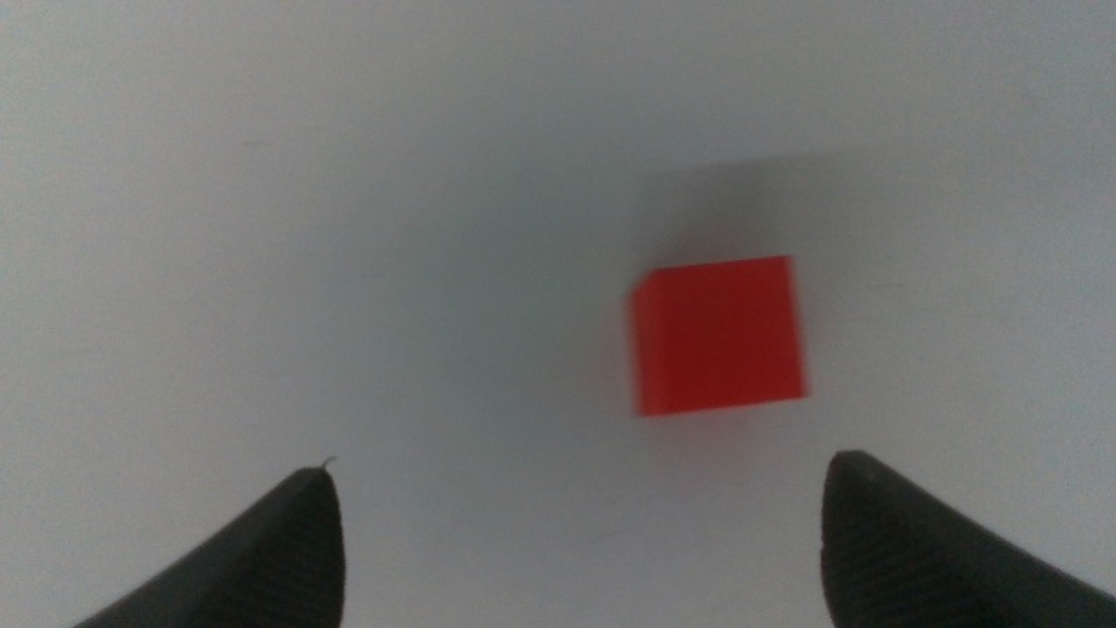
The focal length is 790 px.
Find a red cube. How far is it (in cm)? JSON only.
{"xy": [719, 346], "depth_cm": 26.0}
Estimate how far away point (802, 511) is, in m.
0.31
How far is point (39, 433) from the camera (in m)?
0.29
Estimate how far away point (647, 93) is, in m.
0.33
